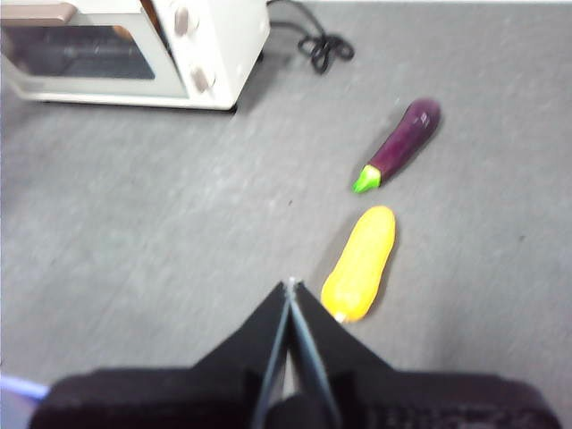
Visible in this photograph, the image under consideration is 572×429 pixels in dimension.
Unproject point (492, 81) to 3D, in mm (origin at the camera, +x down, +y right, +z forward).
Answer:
(-189, 286, 581)

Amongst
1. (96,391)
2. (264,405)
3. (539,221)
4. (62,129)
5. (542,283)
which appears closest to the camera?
(96,391)

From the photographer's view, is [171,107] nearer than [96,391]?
No

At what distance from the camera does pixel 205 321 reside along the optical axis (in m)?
0.391

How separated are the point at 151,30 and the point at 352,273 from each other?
0.381 m

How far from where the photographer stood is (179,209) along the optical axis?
0.488 m

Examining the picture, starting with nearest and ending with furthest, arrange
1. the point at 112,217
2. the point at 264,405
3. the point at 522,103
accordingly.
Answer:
the point at 264,405
the point at 112,217
the point at 522,103

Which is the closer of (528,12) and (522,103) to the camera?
(522,103)

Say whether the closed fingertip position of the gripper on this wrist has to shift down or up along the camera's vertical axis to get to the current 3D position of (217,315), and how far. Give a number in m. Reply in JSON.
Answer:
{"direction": "down", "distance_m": 0.074}

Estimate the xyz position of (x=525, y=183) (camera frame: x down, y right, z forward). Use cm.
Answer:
(-3.4, 26.1, 45.7)

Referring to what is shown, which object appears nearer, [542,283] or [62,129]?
[542,283]

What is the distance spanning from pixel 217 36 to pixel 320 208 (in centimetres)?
24.1

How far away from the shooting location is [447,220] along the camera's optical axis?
436mm

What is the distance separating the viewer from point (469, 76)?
0.596 meters

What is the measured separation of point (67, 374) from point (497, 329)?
0.390 m

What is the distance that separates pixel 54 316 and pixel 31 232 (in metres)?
0.133

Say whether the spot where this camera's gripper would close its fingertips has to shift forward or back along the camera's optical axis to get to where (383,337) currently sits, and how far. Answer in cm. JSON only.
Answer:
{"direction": "forward", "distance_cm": 22.8}

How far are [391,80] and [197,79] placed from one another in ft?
0.946

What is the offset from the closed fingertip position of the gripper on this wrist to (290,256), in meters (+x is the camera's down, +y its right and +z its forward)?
(0.020, -0.003, 0.296)

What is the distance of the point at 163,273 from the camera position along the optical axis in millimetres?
432

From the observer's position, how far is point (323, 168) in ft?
1.665

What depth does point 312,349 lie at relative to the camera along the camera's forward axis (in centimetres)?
8.7

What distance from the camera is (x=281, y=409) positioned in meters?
0.097

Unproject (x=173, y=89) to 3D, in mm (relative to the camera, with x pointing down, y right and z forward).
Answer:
(-172, -166, 561)

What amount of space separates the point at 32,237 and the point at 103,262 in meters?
0.109

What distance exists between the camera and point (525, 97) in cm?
55.1

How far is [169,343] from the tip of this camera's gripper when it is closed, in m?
0.290
